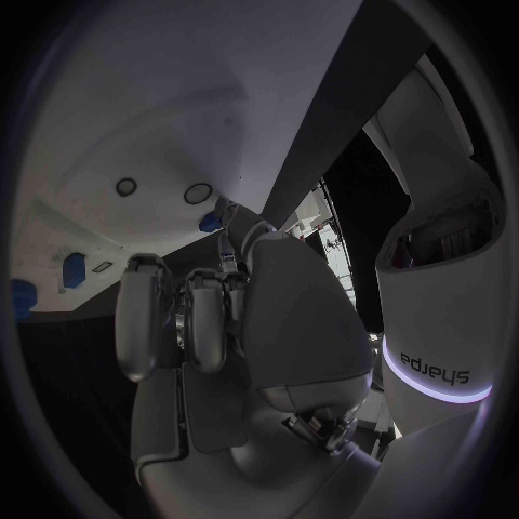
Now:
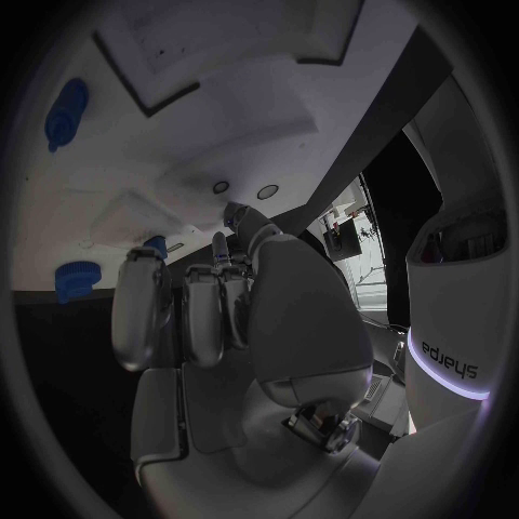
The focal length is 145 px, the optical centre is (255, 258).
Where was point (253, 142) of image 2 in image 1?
[150, 116]
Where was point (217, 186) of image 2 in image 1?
[121, 186]
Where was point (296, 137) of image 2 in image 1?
[216, 107]
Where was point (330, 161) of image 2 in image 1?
[280, 154]
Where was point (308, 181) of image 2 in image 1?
[255, 181]
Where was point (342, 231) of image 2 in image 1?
[307, 244]
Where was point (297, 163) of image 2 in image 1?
[231, 152]
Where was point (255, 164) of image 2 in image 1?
[165, 152]
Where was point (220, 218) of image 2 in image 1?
[146, 231]
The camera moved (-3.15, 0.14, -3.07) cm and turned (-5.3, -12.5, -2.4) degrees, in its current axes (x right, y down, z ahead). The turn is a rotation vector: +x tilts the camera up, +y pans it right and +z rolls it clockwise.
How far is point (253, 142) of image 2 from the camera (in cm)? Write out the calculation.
Same point in image 1: (150, 116)
Lens distortion: too large to triangulate
Estimated depth: about 7.4 cm
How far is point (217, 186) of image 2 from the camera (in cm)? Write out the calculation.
Same point in image 1: (121, 186)
Lens distortion: too large to triangulate
Estimated depth: about 9.9 cm
